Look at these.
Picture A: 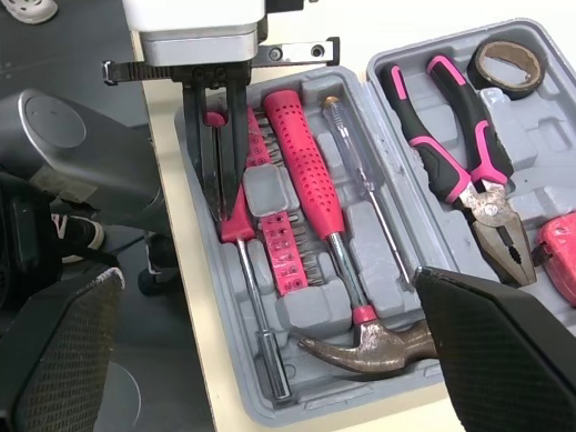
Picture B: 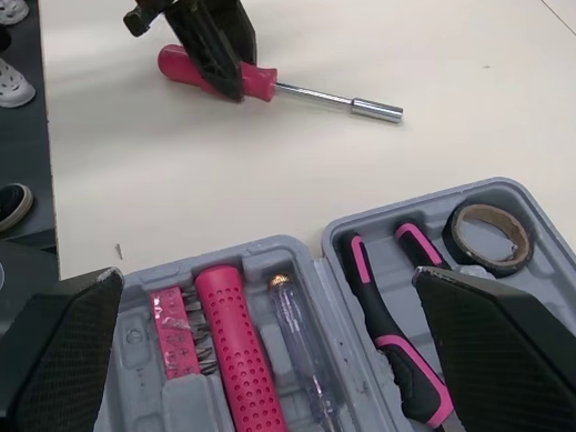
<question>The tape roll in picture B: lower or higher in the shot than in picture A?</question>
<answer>lower</answer>
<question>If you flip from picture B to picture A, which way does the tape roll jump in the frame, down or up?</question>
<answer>up</answer>
